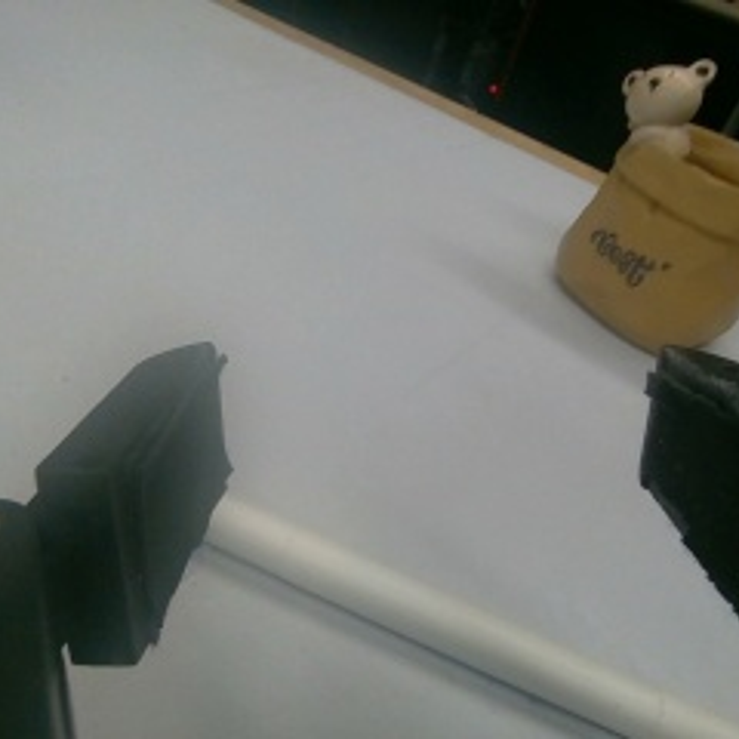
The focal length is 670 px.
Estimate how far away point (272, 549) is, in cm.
16.3
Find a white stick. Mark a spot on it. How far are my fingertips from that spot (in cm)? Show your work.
Where the fingertips would meet: pixel (433, 408), depth ≈ 11.2 cm
White stick: pixel (392, 601), depth ≈ 15.6 cm
Ahead = object depth - fingertip depth = 15.6 - 11.2 = 4.4 cm
Right of the fingertips ≈ -0.6 cm
Down from the fingertips ≈ 4.8 cm
Straight-line distance = sqrt(ahead^2 + right^2 + down^2) = sqrt(4.4^2 + (-0.6)^2 + 4.8^2) = 6.5 cm
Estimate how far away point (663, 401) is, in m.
0.093
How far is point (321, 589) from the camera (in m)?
0.158
